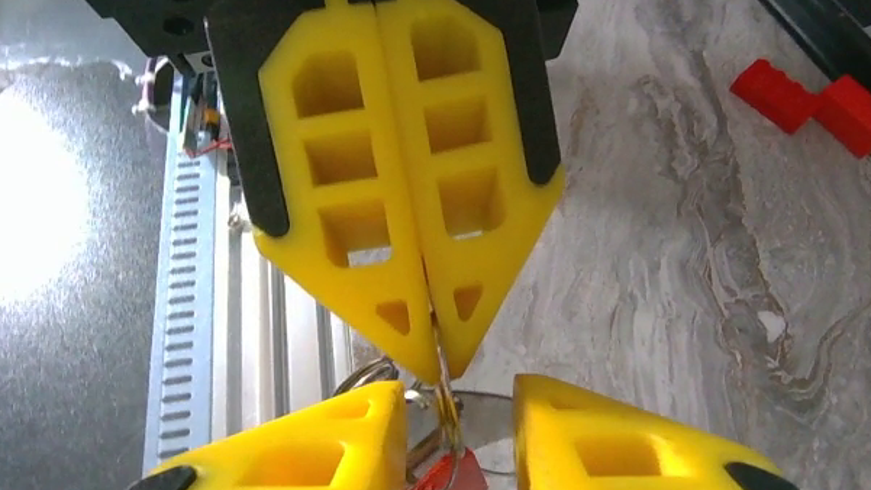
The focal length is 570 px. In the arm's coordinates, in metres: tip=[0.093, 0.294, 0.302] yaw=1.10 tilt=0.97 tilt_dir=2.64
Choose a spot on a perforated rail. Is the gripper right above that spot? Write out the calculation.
Perforated rail: at (192, 277)
Going straight down, the gripper lands at: (438, 487)
Offset right in the image ≈ -0.174 m
Offset up in the image ≈ 0.133 m
Image right, in the arm's axes = (cos(yaw), sin(yaw)) = (cos(1.10), sin(1.10)) = (0.454, 0.891)
Image up, in the arm's axes = (-sin(yaw), cos(yaw)) = (-0.891, 0.454)
Move = offset right * image right + offset up * image up = -0.174 * (0.454, 0.891) + 0.133 * (-0.891, 0.454) = (-0.197, -0.095) m
Goal = tip + move = (0.093, 0.294) + (-0.197, -0.095) = (-0.104, 0.199) m
Length of the move = sqrt((-0.197)^2 + (-0.095)^2) = 0.219 m
Lined up (within 0.02 m)? 0.219 >= 0.02, so no
